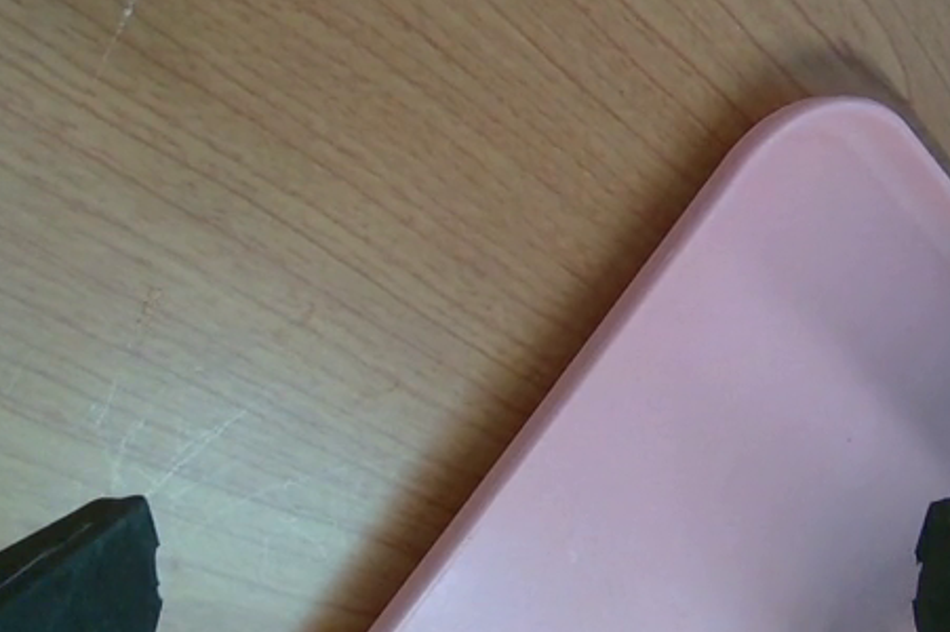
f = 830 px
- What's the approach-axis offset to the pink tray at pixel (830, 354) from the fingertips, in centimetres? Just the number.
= 12.7
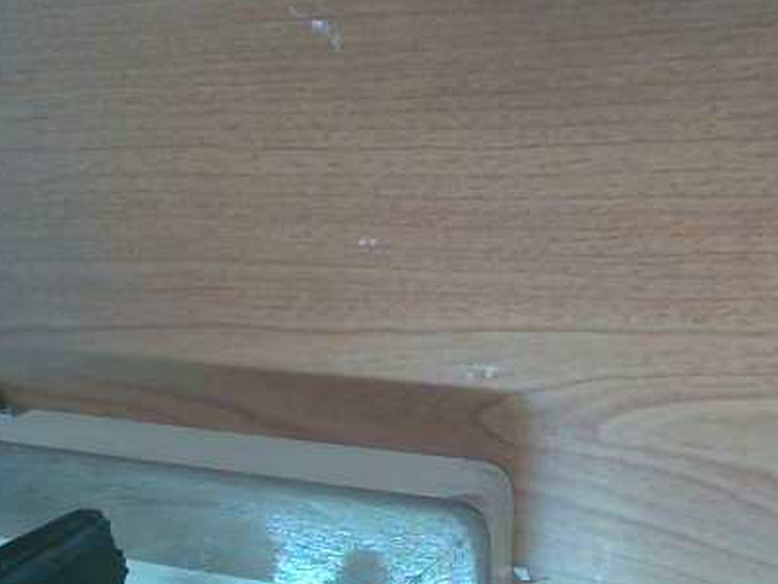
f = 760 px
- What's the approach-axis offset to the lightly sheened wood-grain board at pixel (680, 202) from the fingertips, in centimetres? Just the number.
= 7.4
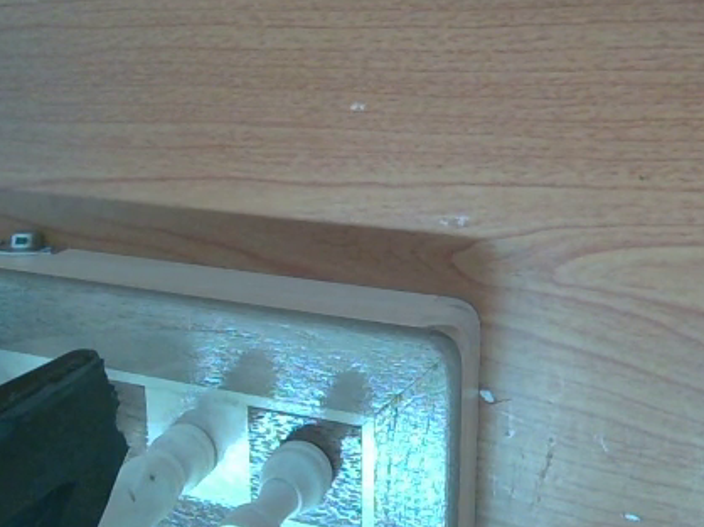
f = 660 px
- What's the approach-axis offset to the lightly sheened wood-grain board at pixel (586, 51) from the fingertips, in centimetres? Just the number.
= 7.9
